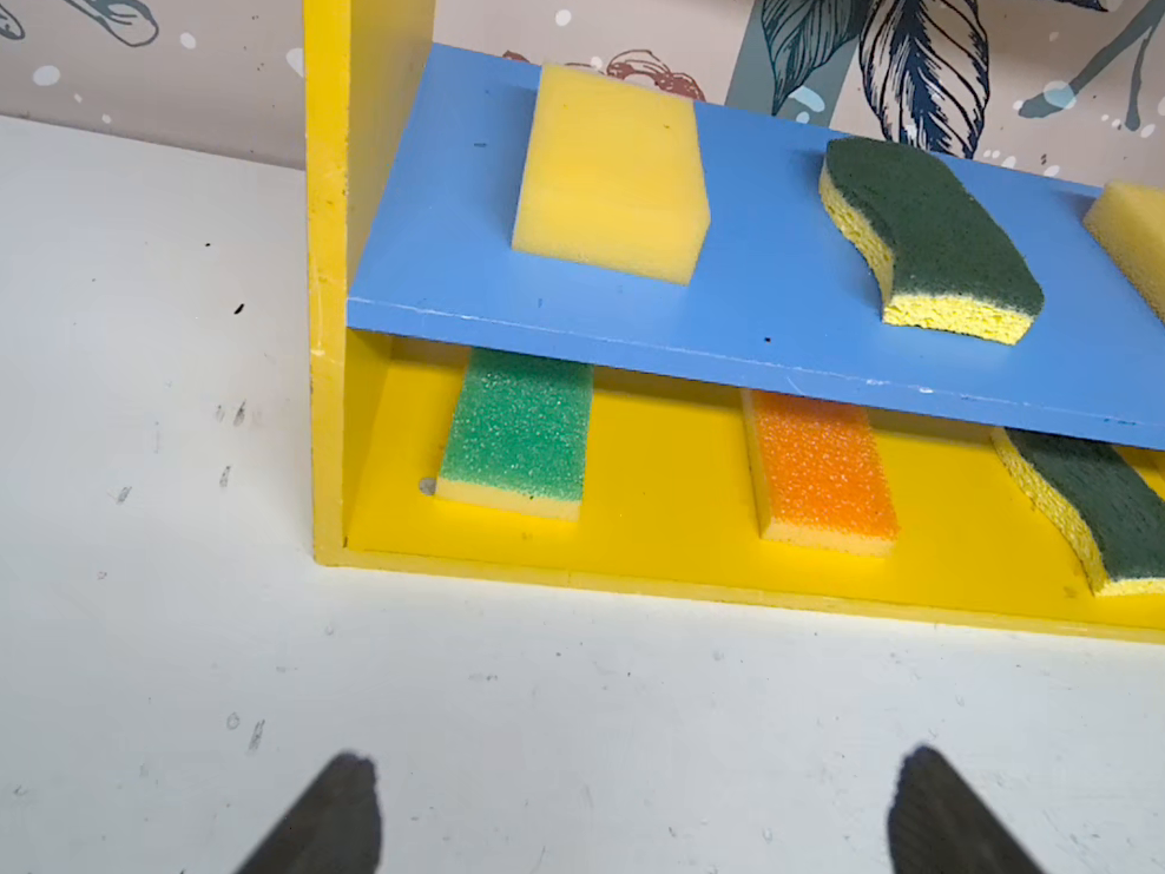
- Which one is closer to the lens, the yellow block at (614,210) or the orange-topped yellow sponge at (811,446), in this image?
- From the camera's viewpoint, the closer of the yellow block at (614,210) and the orange-topped yellow sponge at (811,446) is the yellow block.
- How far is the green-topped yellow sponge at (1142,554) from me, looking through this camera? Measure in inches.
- From the viewpoint of this photo, the green-topped yellow sponge at (1142,554) is 16.9 in away.
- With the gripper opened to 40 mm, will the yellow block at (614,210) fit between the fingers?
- no
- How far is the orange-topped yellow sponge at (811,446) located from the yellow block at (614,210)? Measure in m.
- The yellow block at (614,210) lies at a distance from the orange-topped yellow sponge at (811,446) of about 0.200 m.
